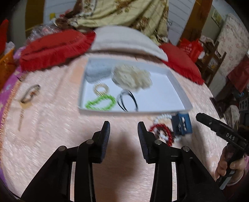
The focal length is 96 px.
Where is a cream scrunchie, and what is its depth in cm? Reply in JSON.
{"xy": [134, 77], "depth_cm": 26.4}
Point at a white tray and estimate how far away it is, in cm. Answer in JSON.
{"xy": [178, 91], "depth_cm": 32.8}
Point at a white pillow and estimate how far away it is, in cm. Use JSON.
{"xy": [124, 41], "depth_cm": 36.3}
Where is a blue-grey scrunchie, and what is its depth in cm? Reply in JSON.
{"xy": [97, 73], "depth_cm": 24.6}
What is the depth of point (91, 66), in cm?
23.5
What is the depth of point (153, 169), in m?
0.158
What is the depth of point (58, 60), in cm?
25.5
